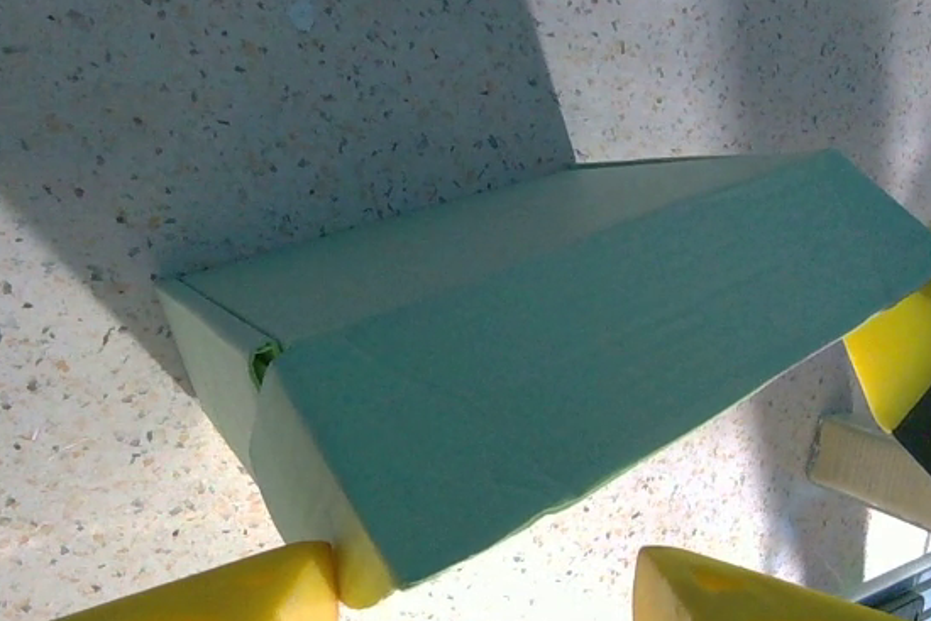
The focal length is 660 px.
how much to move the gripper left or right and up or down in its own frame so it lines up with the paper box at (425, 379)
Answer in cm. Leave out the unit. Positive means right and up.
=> -0.9, 2.5
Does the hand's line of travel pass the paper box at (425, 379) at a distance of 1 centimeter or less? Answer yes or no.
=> no
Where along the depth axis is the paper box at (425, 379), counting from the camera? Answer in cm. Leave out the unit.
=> 9.4
